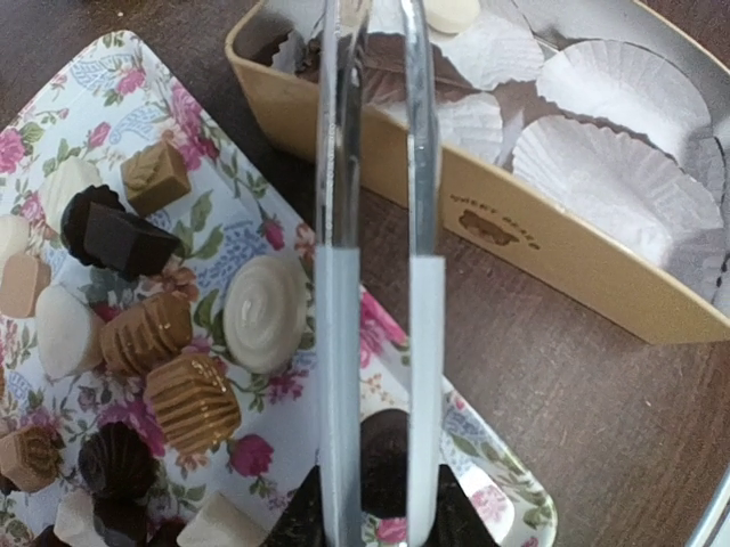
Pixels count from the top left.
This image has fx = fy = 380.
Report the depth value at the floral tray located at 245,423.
The camera sees the floral tray located at 245,423 at a depth of 11.7 cm.
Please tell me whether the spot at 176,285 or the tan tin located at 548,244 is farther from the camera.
Between the spot at 176,285 and the tan tin located at 548,244, the one lying at greater depth is the spot at 176,285.
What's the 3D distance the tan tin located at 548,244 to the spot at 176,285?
The distance of the tan tin located at 548,244 from the spot at 176,285 is about 12.3 cm.
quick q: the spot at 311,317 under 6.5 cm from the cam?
no
